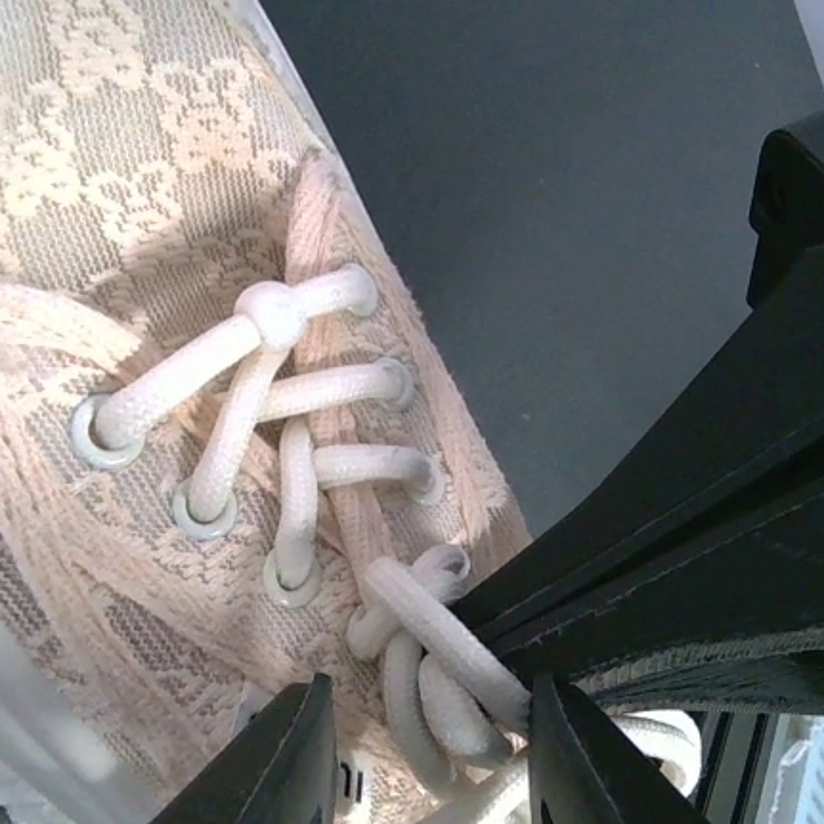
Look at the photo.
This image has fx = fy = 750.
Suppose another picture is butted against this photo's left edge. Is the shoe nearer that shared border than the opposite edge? yes
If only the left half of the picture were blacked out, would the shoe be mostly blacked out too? yes
